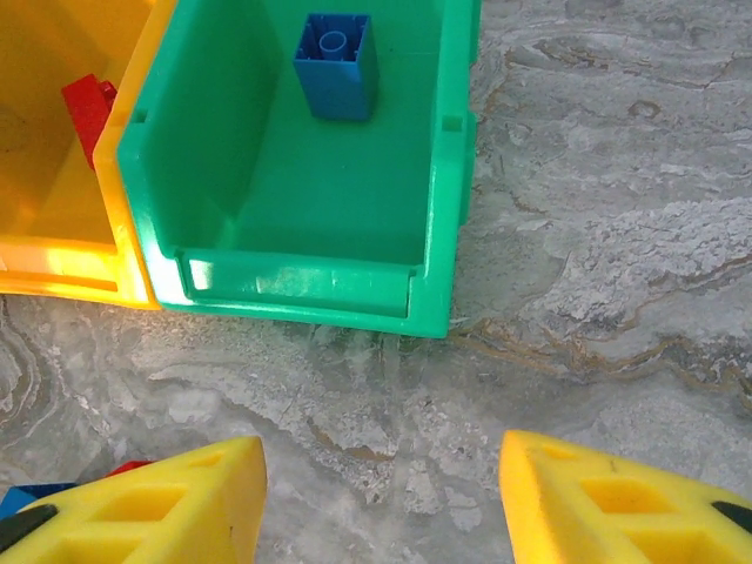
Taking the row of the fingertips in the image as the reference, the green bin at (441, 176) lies above it.
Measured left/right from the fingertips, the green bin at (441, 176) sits 19 mm right.
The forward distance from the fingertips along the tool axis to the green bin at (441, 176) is 73 mm.
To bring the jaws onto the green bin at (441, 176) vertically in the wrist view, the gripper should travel 41 mm up.
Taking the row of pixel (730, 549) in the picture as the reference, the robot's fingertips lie above it.
